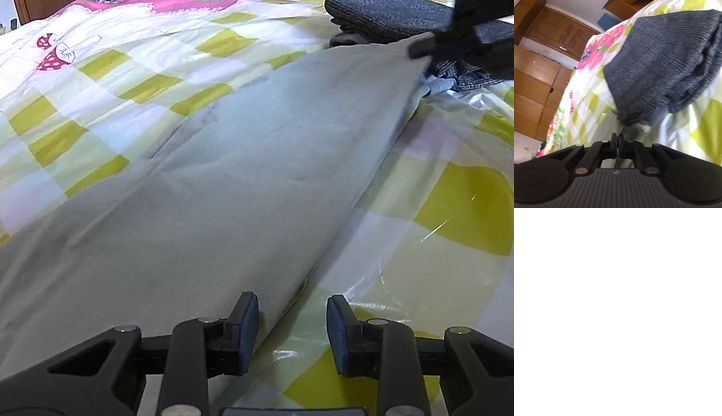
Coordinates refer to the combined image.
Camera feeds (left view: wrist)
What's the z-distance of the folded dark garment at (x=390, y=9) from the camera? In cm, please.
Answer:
I'd estimate 36.8 centimeters.
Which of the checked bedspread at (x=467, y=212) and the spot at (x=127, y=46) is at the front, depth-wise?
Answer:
The nearer one is the checked bedspread at (x=467, y=212).
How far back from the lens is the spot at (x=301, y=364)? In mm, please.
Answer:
144 millimeters or so.
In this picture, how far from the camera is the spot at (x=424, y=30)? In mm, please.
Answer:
Roughly 300 millimeters.
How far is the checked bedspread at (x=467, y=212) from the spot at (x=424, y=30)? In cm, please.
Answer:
21.1 centimeters or so.
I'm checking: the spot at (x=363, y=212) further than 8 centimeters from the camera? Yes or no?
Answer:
yes
